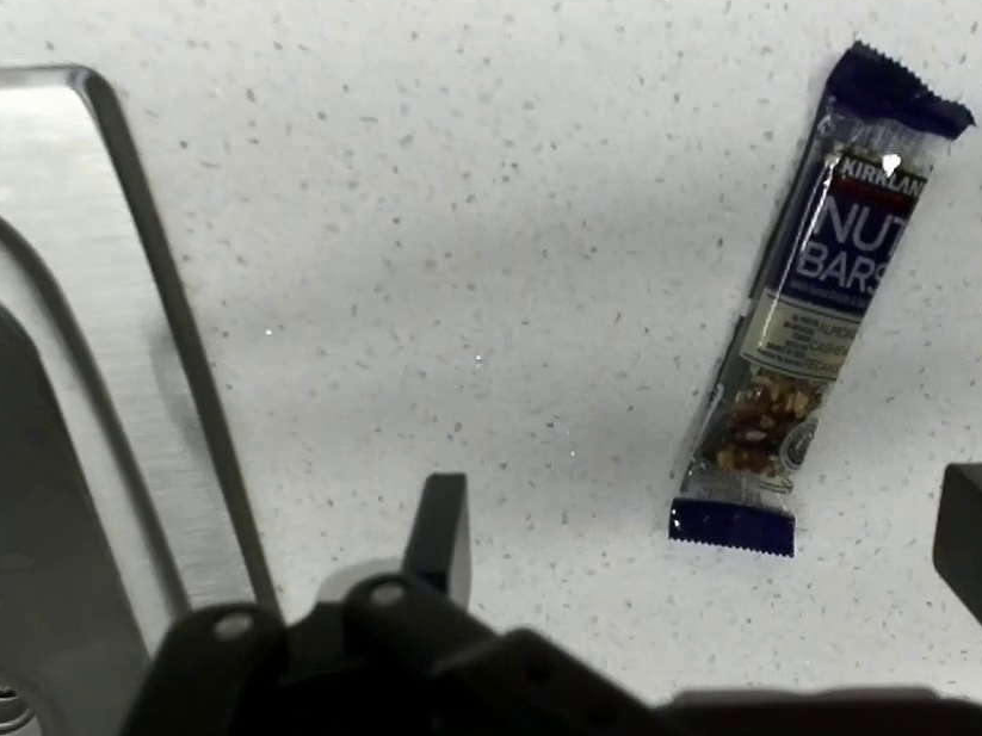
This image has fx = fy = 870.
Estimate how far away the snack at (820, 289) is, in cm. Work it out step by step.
Real size ≈ 16.4 cm
Edge pixels: (715, 543), (911, 74)
Apparent size = √((911 − 715)² + (543 − 74)²) = 508 px
Distance from the camera = focal length × real size ÷ apparent size = 870 × 16.4 ÷ 508 = 28.1 cm
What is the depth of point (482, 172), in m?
0.26
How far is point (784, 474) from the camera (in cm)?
30.1
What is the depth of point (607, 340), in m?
0.29
